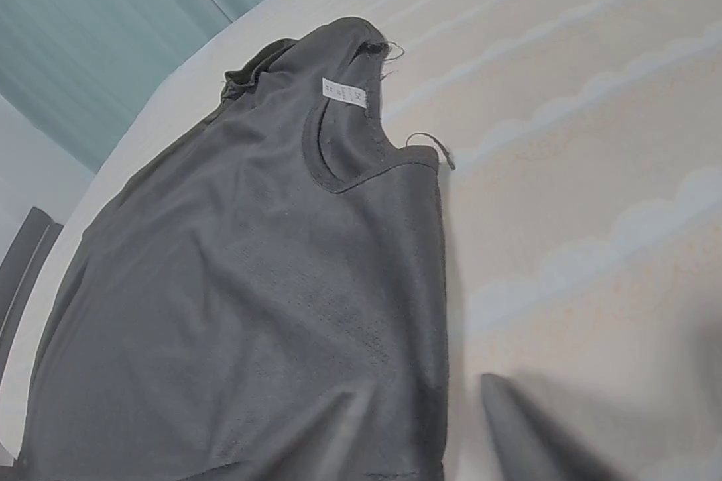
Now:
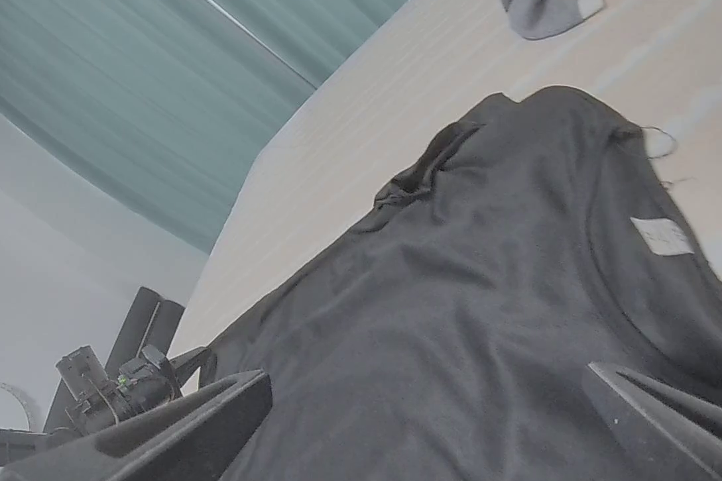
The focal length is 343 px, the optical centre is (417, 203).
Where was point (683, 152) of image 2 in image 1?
[403, 58]
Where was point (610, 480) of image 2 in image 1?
[269, 239]
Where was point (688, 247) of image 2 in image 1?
[363, 103]
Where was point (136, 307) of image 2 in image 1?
[26, 227]
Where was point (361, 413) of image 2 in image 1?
[165, 233]
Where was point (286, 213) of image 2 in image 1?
[168, 120]
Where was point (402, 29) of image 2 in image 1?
out of view
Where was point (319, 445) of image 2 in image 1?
[135, 264]
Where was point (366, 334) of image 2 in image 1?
[186, 184]
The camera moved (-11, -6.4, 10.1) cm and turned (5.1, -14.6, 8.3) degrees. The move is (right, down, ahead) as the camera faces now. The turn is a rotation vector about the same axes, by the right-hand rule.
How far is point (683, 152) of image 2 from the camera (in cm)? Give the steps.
In image 1: (403, 58)
Lens distortion: too large to triangulate
Depth by eye ≈ 16.5 cm
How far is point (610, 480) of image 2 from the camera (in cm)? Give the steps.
In image 1: (269, 239)
Lens distortion: too large to triangulate
Depth by eye ≈ 10.4 cm
